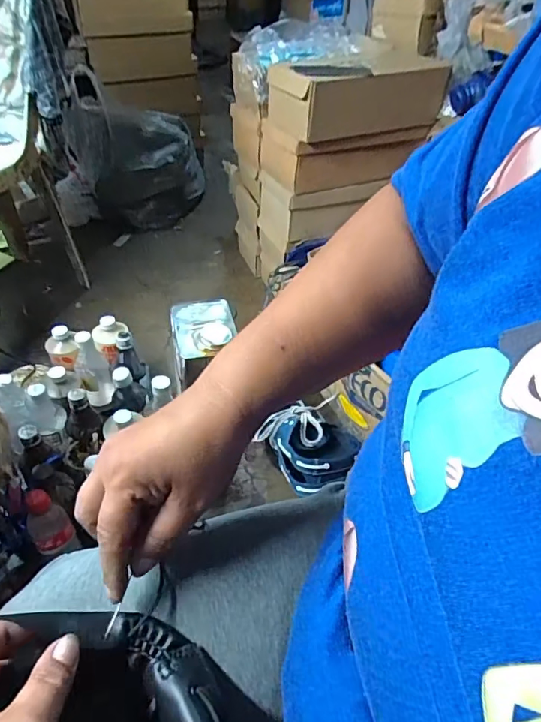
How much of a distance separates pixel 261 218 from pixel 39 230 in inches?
29.18

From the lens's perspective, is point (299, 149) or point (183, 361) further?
point (299, 149)

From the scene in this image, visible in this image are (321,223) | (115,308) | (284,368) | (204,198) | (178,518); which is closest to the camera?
(178,518)

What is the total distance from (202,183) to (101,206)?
341 mm

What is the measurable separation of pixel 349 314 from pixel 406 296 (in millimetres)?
38

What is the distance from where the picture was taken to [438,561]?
154 mm

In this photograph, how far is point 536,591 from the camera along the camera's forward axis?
0.429 feet

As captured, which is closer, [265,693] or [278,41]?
[265,693]

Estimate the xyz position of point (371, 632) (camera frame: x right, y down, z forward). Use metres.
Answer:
(0.040, 0.109, 0.191)

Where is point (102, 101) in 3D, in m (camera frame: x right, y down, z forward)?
(-0.512, -0.770, 1.475)

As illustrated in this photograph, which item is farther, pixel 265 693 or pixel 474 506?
pixel 265 693

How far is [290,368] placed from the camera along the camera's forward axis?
300 mm

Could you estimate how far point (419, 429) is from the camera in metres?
0.179

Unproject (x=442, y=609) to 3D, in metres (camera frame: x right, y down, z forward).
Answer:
(0.052, 0.076, 0.148)

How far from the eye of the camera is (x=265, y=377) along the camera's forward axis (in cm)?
29.1

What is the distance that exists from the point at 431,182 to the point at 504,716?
0.845 feet

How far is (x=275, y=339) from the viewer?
29.8 centimetres

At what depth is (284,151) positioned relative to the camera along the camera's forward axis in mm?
1032

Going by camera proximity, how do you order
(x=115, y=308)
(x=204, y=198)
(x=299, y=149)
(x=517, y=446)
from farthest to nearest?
(x=204, y=198) → (x=115, y=308) → (x=299, y=149) → (x=517, y=446)

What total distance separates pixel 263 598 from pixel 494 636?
0.186 m

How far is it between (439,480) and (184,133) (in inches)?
63.93

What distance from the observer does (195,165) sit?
1.613 meters

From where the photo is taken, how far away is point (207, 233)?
1522mm
